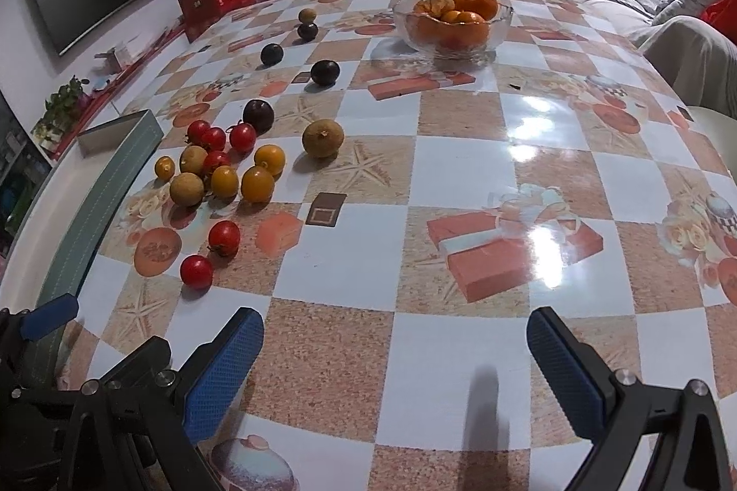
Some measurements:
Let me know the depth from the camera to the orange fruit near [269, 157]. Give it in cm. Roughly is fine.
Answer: 19
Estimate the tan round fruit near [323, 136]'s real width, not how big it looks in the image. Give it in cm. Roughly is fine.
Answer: 3
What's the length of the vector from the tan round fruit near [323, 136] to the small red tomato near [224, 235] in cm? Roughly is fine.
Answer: 9
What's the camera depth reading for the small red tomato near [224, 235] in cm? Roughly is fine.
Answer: 16
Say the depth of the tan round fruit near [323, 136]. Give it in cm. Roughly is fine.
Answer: 19
